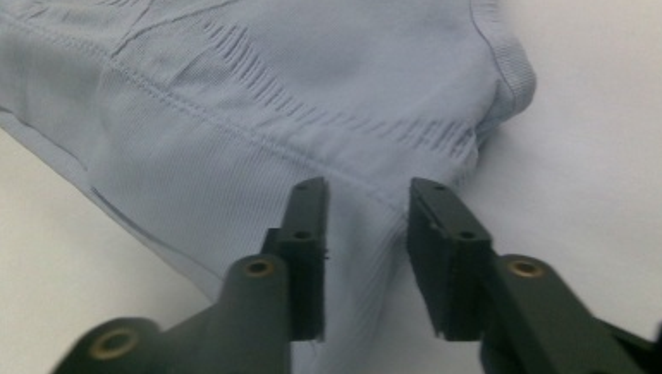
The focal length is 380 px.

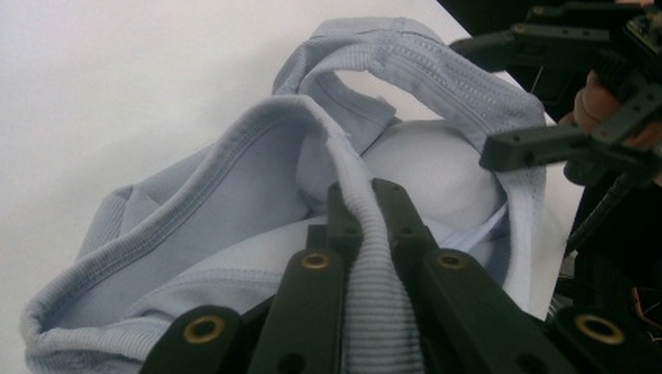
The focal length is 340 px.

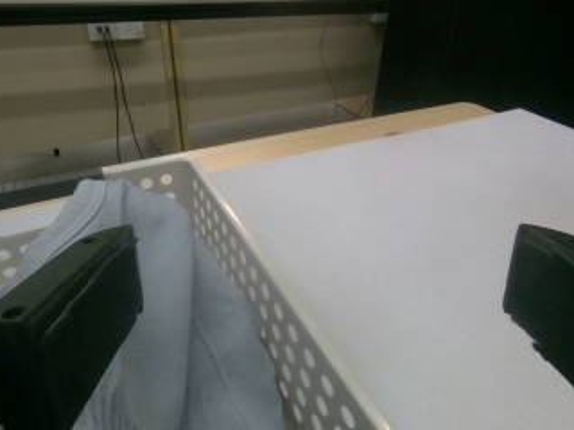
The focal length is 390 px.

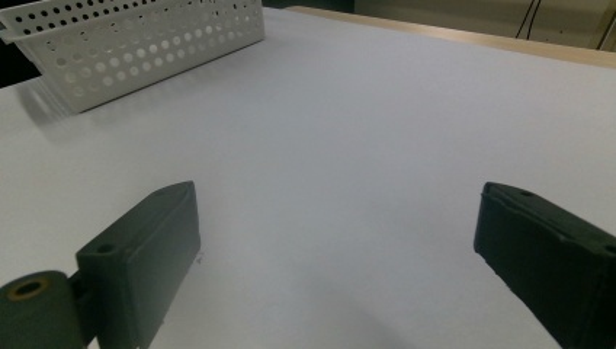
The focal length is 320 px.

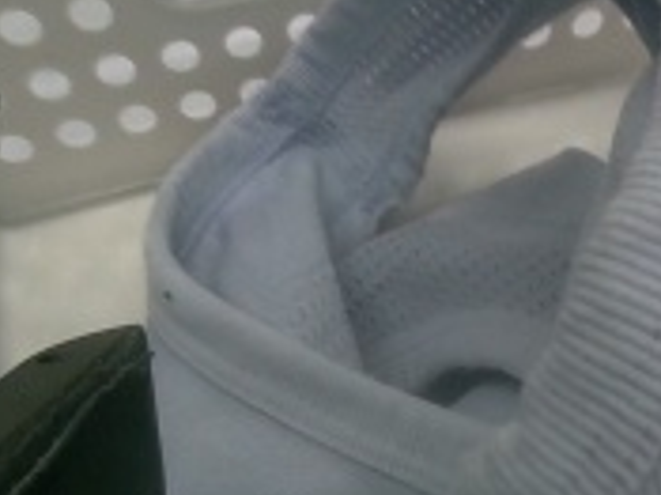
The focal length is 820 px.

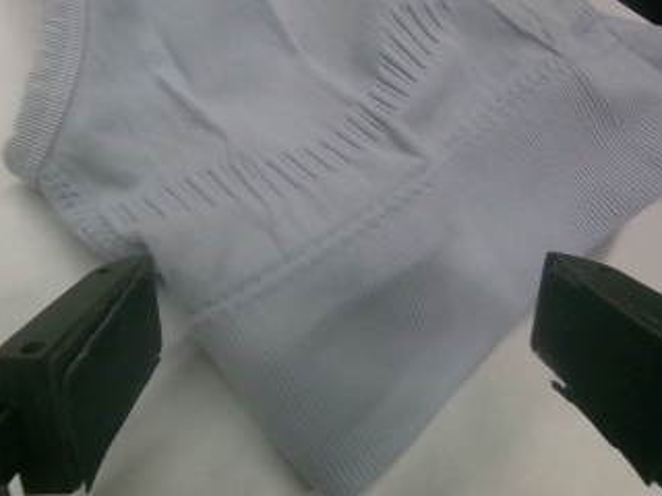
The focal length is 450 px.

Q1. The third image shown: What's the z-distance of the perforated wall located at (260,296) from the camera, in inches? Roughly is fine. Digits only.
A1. 8

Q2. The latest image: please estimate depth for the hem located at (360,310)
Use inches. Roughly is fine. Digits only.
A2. 4

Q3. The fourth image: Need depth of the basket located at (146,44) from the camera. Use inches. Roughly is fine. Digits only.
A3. 14

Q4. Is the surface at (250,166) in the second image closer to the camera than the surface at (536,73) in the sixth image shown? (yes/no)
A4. yes

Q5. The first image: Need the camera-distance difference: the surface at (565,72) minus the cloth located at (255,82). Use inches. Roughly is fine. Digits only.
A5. 2

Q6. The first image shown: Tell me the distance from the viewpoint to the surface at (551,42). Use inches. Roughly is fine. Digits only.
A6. 8

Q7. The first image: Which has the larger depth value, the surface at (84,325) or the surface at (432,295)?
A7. surface at (84,325)

